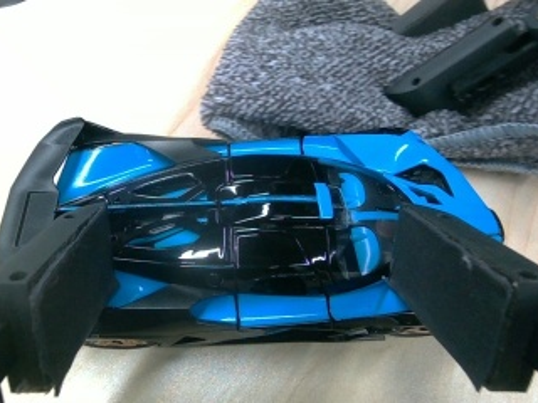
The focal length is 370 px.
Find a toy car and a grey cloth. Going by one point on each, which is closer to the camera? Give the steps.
Toy car: at (254, 222), depth ≈ 9.6 cm
Grey cloth: at (315, 56), depth ≈ 13.7 cm
Depths: 9.6 < 13.7
Closer: toy car
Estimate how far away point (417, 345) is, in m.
0.118
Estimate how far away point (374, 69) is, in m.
0.135
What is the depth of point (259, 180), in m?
0.102
